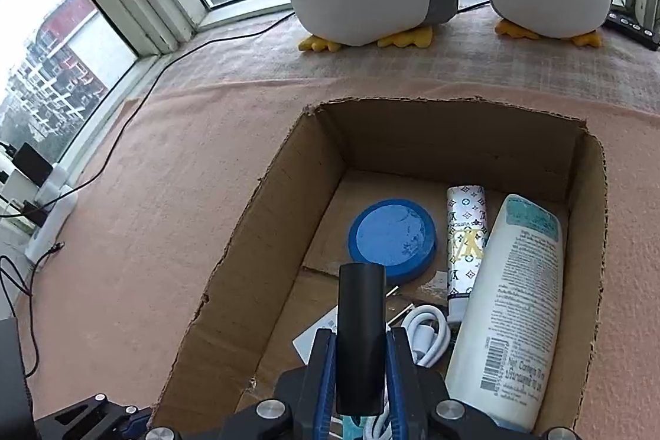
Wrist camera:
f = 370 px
Query: Does the black cylinder exceed the width that fits between gripper fingers opened to 0.04 meters? (yes/no)
Result: No
Query: From the camera's view, to reach the small patterned tube, which way must the black cylinder travel horizontally?
Result: Right
Query: Getting the cardboard box @ (592, 249) to the black cylinder means moving it which way on screen, right or left?
Result: Left
Query: Quick one: in the image, is the small patterned tube down or up from the black cylinder?
Result: Up
